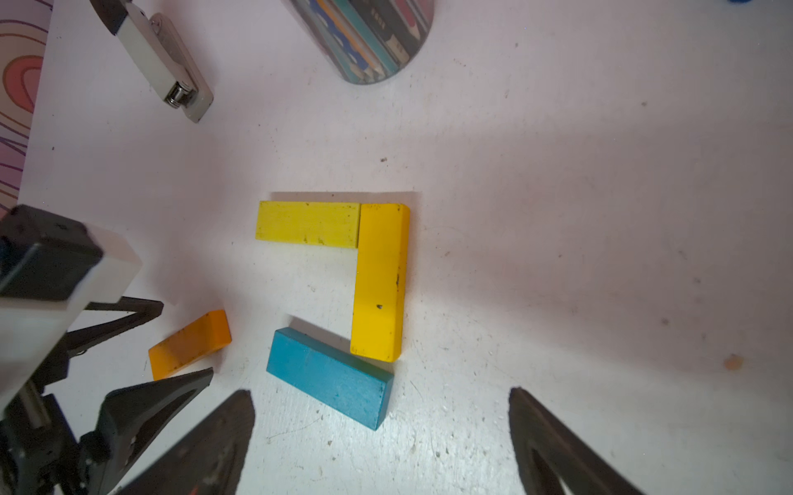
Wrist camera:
In the direction the fingers point, how far is the teal block ahead of the jaws? Report lengths in cm.
6.7cm
Please report the left/right offset of the teal block from the gripper. Report lengths in cm.
left 4.0cm
